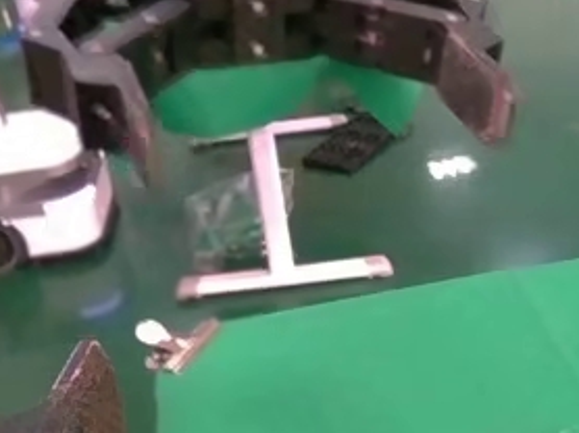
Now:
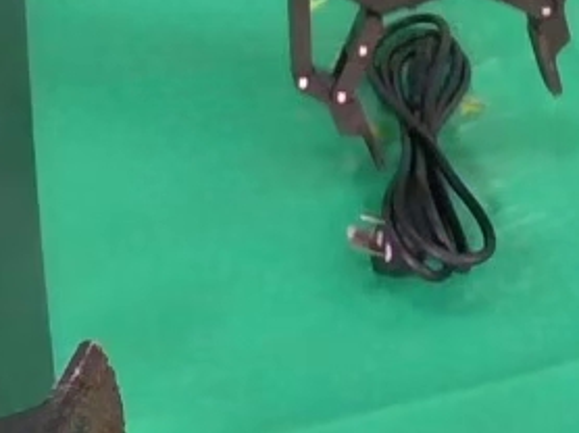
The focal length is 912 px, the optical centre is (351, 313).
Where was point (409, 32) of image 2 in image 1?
out of view
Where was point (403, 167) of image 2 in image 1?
out of view
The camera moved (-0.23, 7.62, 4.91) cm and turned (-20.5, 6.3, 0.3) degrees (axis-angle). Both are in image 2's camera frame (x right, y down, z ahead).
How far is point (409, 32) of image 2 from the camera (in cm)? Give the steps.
Match in image 1: out of view, so can't triangulate
Depth by eye: about 56.4 cm
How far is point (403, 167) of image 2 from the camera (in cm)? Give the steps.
Match in image 1: out of view, so can't triangulate
Depth by eye: about 47.4 cm
